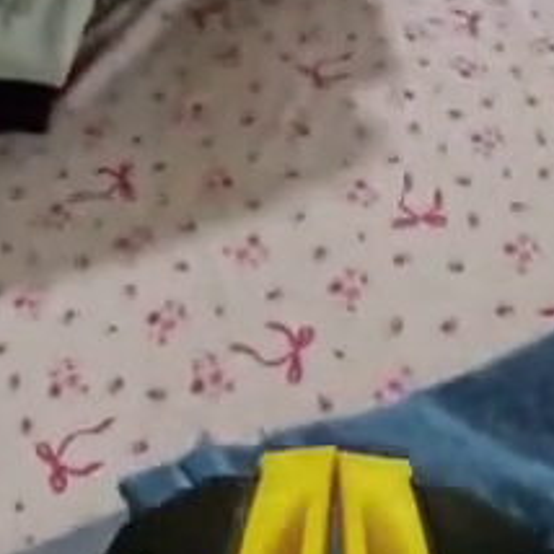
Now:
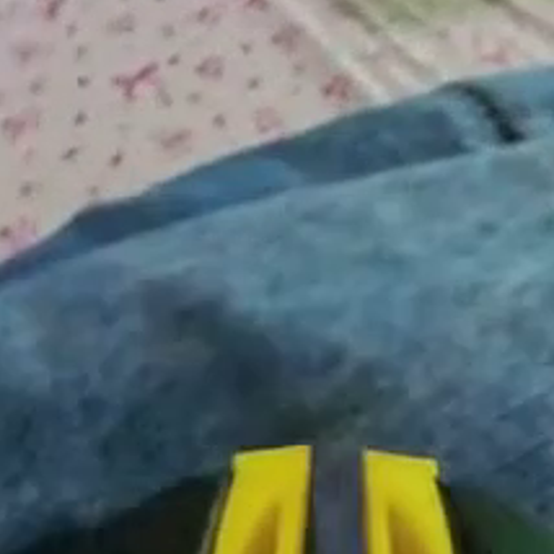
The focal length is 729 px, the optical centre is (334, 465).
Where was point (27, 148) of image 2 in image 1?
[502, 164]
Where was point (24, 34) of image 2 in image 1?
[456, 49]
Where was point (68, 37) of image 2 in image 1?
[498, 54]
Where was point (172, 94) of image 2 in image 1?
out of view
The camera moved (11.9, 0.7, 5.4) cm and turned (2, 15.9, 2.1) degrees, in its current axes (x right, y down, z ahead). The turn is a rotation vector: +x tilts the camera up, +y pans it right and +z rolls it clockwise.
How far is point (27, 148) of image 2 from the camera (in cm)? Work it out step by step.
Same point in image 1: (502, 164)
Lens distortion: too large to triangulate
Depth by eye ≈ 29.0 cm
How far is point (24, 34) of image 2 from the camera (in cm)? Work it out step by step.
Same point in image 1: (456, 49)
Lens distortion: too large to triangulate
Depth by eye ≈ 32.3 cm
